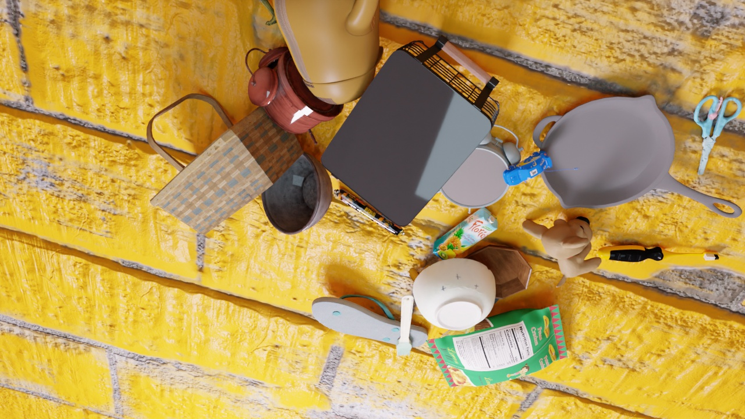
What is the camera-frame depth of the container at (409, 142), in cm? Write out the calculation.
Edges: (476, 65), (366, 201)
Real size across the line of sight ≈ 25.5 cm
Size in pixels = √((476 - 366)² + (201 - 65)²) = 175 px
Focal length ≈ 530 px
Depth = focal length × real size / size in pixels = 530 × 25.5 / 175 = 77.2 cm
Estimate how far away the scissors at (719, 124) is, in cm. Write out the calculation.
Edges: (740, 101), (697, 173)
Real size across the line of sight ≈ 12.4 cm
Size in pixels = √((740 - 697)² + (173 - 101)²) = 84 px
Depth = focal length × real size / size in pixels = 530 × 12.4 / 84 = 78.2 cm
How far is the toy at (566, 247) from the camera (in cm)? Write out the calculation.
Edges: (529, 219), (560, 286)
Real size across the line of sight ≈ 12.4 cm
Size in pixels = √((560 - 529)² + (286 - 219)²) = 74 px
Depth = focal length × real size / size in pixels = 530 × 12.4 / 74 = 88.8 cm
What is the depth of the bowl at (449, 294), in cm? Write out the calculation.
Edges: (412, 294), (495, 294)
Real size across the line of sight ≈ 15.1 cm
Size in pixels = 495 - 412 = 83 px
Depth = focal length × real size / size in pixels = 530 × 15.1 / 83 = 96.4 cm
